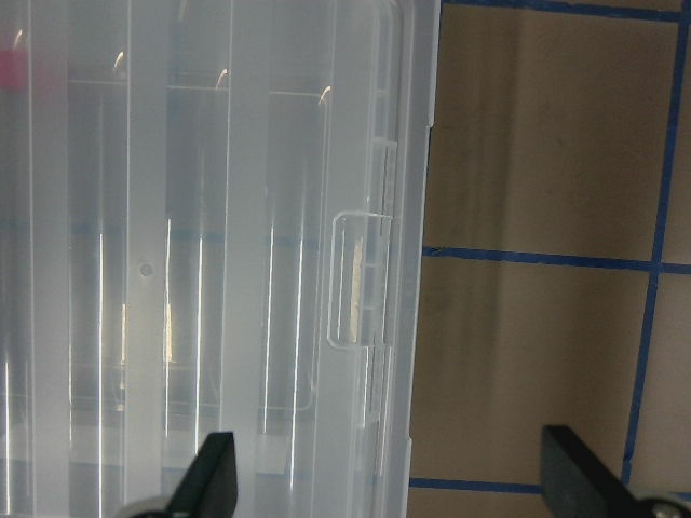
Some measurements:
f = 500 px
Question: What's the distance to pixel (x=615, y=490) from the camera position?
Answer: 4.4 inches

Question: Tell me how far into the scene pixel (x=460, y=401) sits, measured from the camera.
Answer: 20.0 inches

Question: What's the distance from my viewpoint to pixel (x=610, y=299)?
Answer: 19.6 inches

